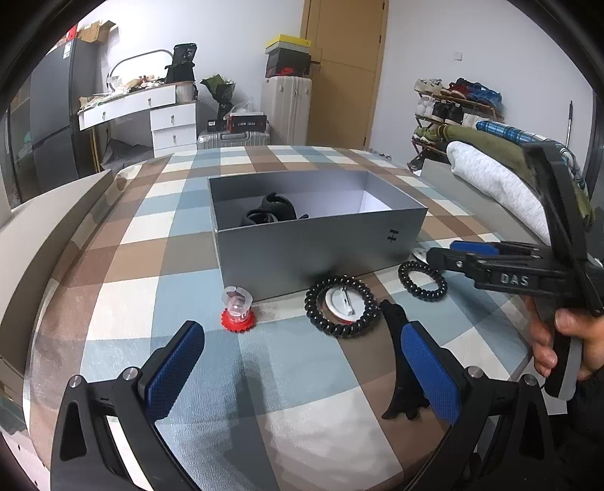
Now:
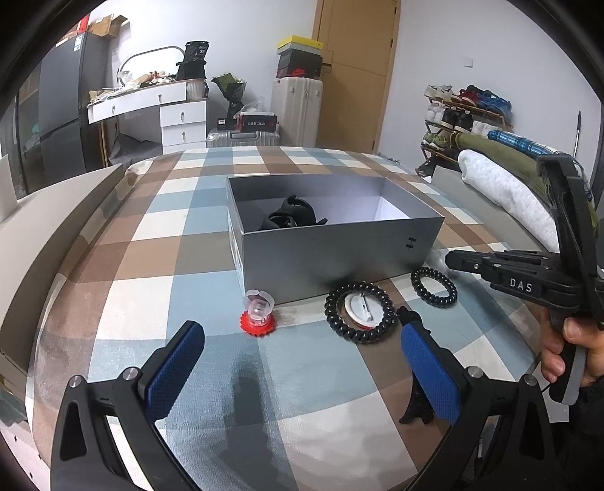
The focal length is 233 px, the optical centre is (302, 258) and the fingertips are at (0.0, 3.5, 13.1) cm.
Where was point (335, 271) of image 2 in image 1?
[318, 266]
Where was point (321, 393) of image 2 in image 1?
[304, 388]
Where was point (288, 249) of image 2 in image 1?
[268, 245]
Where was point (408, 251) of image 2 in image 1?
[390, 244]
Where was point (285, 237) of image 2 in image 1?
[263, 232]
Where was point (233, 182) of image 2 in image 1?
[213, 182]
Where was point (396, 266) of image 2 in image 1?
[381, 259]
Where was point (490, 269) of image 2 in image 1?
[474, 266]
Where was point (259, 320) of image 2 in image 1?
[238, 316]
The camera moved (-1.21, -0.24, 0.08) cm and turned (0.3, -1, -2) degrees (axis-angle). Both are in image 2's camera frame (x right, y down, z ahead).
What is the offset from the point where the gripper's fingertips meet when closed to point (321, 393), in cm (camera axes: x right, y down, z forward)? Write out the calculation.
Match in image 1: (304, 388)
Lens distortion: too large to triangulate
Estimated depth ≈ 12.1 cm
Right of the camera ≈ 1.2 cm
Down from the camera ≈ 8.0 cm
From the fingertips = (right, down, depth) - fingertips = (1.2, 8.0, 12.1) - (0.0, 3.5, 13.1) = (1.2, 4.5, -1.0) cm
Between the fingers? no
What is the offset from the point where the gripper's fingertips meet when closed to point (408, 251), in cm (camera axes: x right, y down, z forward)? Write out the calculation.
Match in image 1: (390, 244)
Lens distortion: too large to triangulate
Estimated depth ≈ 19.5 cm
Right of the camera ≈ 9.6 cm
Down from the camera ≈ -0.6 cm
From the fingertips = (right, down, depth) - fingertips = (9.6, -0.6, 19.5) - (0.0, 3.5, 13.1) = (9.6, -4.1, 6.4) cm
Between the fingers? no
